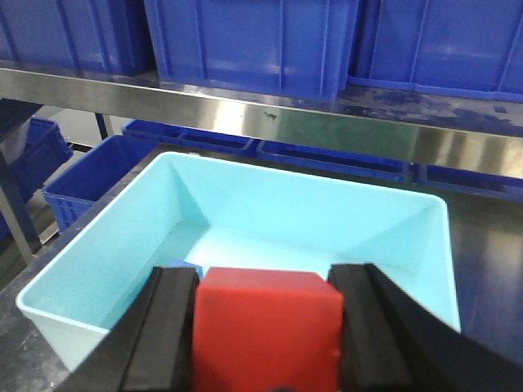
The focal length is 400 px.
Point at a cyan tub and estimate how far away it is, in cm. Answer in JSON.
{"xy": [270, 204], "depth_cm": 46.9}
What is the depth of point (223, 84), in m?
0.66
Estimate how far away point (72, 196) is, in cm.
104.8
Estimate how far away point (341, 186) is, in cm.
42.8
